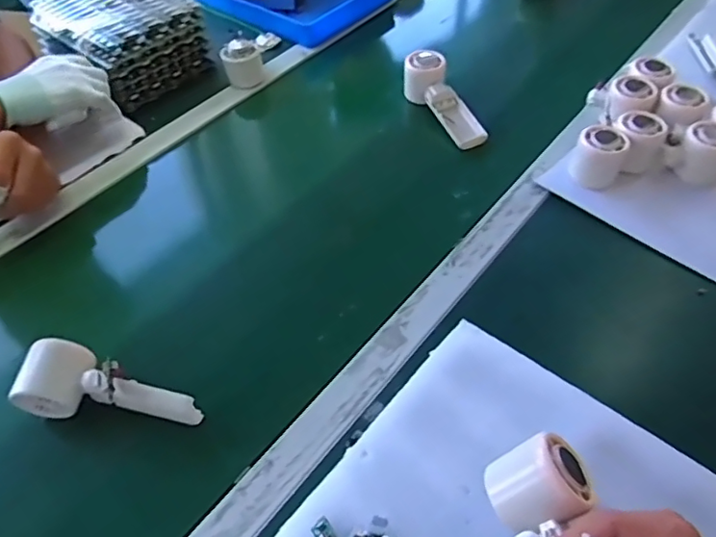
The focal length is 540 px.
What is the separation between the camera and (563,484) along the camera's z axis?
0.351 m

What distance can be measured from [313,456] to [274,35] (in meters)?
0.726

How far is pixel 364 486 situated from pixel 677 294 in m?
0.412

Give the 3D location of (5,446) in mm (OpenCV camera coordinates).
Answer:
(-321, 161, 494)

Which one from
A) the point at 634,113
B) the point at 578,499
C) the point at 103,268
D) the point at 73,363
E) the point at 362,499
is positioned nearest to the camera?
the point at 578,499

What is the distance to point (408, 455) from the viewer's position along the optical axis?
439 millimetres

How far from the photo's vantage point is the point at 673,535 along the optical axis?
321mm

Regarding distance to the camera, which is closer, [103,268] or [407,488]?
[407,488]

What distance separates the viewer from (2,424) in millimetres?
499

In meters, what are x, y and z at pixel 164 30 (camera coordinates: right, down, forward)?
(-0.280, -0.344, 0.784)

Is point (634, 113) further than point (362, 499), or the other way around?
point (634, 113)

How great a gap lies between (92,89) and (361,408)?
20.76 inches

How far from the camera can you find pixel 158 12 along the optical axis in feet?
2.625

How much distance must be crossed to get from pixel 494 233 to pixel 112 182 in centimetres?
50.6

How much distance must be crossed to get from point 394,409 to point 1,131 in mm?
541

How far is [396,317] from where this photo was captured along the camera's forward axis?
1.812 feet

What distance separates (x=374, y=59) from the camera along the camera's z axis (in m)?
1.591

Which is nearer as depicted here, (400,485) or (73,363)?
(400,485)

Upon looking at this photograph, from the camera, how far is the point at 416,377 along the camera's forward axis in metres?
0.484

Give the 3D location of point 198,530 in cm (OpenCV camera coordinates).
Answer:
(-12.8, 21.1, 43.7)

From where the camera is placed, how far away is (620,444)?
1.431 feet

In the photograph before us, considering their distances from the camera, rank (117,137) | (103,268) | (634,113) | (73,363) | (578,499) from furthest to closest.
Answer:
(103,268) > (117,137) > (634,113) > (73,363) > (578,499)

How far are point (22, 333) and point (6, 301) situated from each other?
0.171 ft
